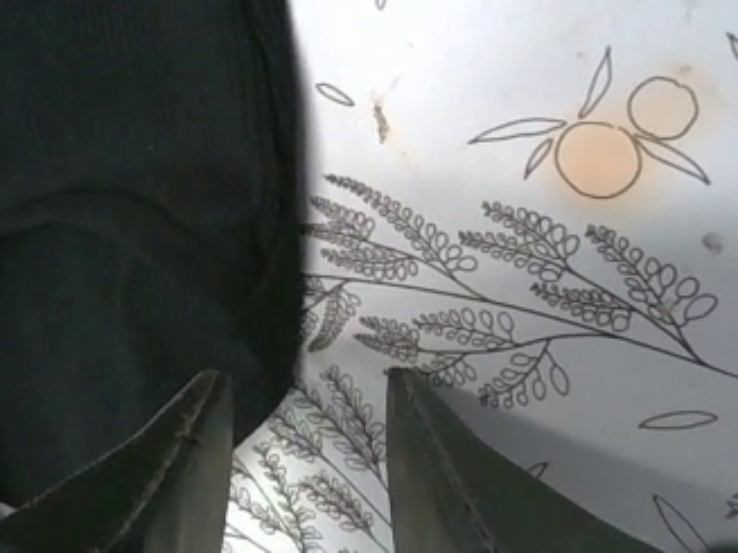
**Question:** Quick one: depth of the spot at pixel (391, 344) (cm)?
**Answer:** Approximately 15.1cm

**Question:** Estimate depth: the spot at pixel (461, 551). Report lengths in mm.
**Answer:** Approximately 77mm

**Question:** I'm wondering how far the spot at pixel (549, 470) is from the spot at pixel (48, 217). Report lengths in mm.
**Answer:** Approximately 108mm

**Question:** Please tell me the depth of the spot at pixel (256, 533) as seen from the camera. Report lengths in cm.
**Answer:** Approximately 19.2cm

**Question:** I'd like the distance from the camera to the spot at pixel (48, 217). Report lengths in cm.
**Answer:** Approximately 17.6cm

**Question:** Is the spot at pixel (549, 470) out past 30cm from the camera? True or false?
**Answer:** False

